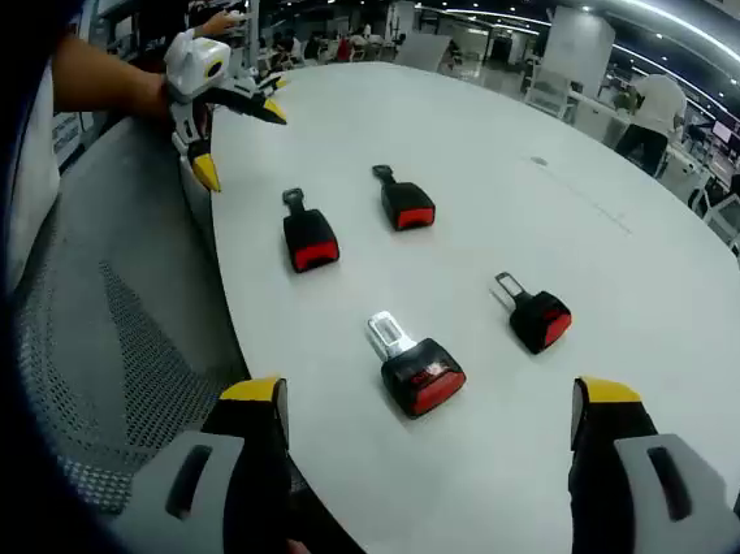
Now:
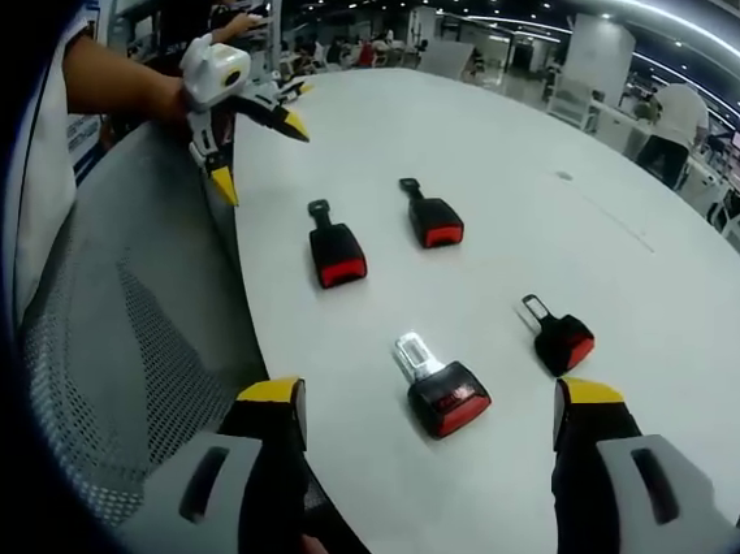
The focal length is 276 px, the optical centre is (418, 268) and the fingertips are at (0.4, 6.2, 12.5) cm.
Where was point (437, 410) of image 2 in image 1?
[411, 387]
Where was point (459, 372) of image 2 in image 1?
[432, 348]
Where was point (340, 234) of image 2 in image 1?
[313, 219]
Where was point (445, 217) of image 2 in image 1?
[417, 200]
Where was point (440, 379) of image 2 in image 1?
[412, 355]
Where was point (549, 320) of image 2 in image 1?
[523, 297]
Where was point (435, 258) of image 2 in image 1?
[407, 240]
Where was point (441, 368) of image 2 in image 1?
[413, 345]
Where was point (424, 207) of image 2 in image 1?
[396, 191]
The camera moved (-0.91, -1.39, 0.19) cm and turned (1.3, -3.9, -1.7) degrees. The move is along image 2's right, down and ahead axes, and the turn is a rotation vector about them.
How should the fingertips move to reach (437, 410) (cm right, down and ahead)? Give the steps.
Same point in image 1: (411, 387)
Lens distortion: too large to triangulate
Estimated depth ≈ 17.8 cm
Right of the camera ≈ 1.3 cm
Down from the camera ≈ 10.2 cm
Offset = (right, down, depth) − fingertips = (1.3, 10.2, 17.8) − (0.4, 6.2, 12.5) = (0.9, 4.0, 5.3) cm
Between the fingers? no
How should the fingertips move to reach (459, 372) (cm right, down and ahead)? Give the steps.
Same point in image 1: (432, 348)
Lens distortion: too large to triangulate
Estimated depth ≈ 20.1 cm
Right of the camera ≈ 3.2 cm
Down from the camera ≈ 8.1 cm
Offset = (right, down, depth) − fingertips = (3.2, 8.1, 20.1) − (0.4, 6.2, 12.5) = (2.8, 1.9, 7.6) cm
Between the fingers? no
